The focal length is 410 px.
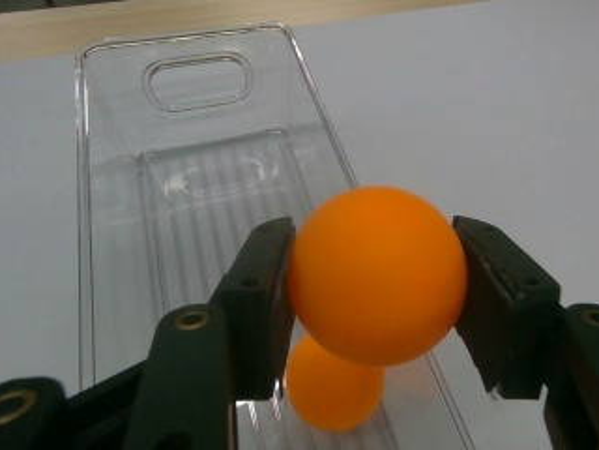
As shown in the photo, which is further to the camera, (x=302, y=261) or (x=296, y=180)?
(x=296, y=180)

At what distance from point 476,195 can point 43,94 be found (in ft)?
0.96

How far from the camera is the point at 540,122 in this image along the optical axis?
0.911ft

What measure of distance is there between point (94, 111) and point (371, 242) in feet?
0.65

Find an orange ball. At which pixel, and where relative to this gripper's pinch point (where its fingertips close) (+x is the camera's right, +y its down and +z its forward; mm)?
[377, 272], offset (-6, 1, -42)

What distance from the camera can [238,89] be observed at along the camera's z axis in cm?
23.9

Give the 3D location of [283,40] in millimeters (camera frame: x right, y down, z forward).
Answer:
(-8, -96, 212)

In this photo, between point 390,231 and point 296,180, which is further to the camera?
point 296,180

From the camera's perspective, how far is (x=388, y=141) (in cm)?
26.7

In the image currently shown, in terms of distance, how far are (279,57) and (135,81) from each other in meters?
0.08

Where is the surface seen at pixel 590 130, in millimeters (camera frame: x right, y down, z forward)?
(210, -68, 274)

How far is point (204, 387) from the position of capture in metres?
0.05

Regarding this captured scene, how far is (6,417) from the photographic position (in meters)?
0.05

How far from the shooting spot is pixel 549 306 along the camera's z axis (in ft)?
0.19

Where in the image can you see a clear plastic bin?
(208, 177)

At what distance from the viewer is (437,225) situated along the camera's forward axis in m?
0.08

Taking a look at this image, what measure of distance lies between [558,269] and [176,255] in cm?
21.3

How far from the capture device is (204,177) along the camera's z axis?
9.84 inches

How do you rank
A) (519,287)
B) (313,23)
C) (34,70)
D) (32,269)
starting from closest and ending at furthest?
(519,287) → (32,269) → (34,70) → (313,23)
